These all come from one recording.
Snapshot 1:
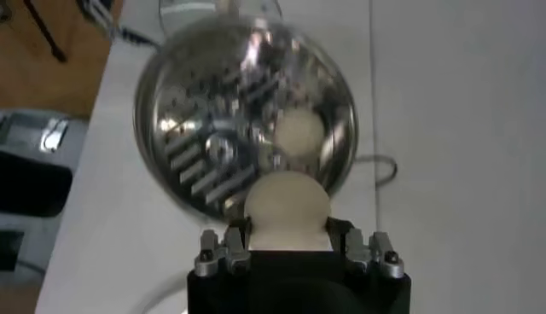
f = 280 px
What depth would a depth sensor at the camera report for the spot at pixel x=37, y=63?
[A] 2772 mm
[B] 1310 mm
B
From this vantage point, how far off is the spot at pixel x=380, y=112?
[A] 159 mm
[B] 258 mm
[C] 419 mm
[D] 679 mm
D
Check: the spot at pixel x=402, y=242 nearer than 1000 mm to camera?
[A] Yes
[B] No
A
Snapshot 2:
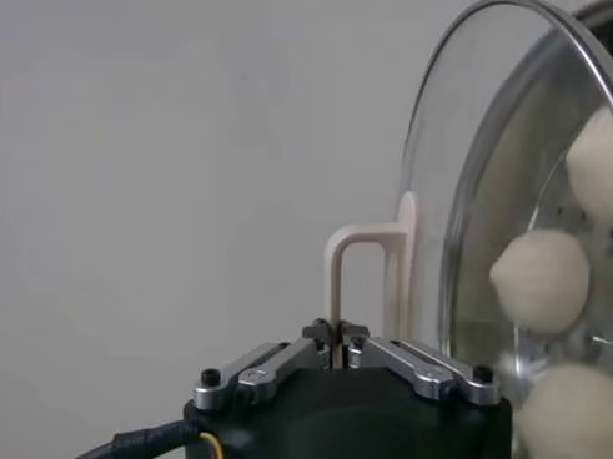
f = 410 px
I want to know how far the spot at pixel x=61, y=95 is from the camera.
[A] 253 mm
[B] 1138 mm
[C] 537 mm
C
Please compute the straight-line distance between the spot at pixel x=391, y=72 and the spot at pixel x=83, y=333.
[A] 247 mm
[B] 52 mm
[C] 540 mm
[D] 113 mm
C
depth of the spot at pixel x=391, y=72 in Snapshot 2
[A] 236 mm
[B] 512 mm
B
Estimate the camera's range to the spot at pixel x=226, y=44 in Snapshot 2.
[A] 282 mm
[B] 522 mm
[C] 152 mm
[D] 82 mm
B
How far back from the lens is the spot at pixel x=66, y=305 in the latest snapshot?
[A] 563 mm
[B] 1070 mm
A
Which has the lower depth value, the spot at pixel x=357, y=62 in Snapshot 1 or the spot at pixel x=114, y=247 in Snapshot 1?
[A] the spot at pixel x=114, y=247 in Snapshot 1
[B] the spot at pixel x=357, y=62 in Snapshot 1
A
